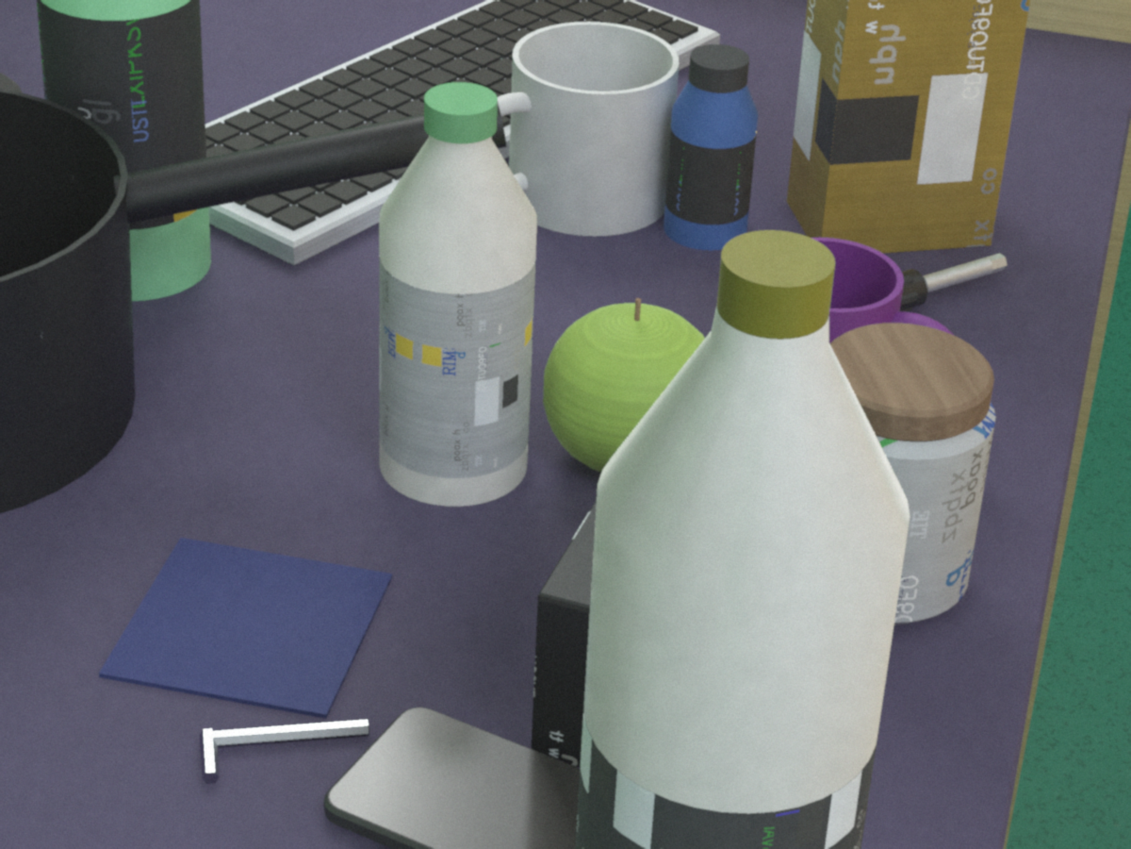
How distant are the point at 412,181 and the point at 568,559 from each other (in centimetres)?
19.1

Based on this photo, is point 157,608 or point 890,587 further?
point 157,608

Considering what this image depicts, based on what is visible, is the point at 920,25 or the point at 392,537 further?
the point at 920,25

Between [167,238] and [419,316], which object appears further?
[167,238]

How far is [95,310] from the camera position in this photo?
3.464 feet

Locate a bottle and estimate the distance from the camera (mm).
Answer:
[712, 151], 1248 mm

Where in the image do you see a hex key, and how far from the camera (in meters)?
(270, 737), 0.943 meters

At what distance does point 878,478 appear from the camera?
67.2cm

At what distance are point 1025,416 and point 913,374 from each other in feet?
0.632

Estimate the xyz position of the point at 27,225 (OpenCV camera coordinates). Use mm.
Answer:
(-257, -95, 1177)

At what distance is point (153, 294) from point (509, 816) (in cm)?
41.4

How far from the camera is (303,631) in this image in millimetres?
1001

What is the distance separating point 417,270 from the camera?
1.019 metres

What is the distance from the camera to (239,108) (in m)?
1.392

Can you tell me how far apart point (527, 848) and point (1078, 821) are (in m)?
1.311

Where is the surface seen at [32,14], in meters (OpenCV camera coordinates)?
(-0.322, -0.247, 1.484)

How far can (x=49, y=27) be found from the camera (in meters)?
1.146

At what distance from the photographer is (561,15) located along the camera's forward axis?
58.06 inches

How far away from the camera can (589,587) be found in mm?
908
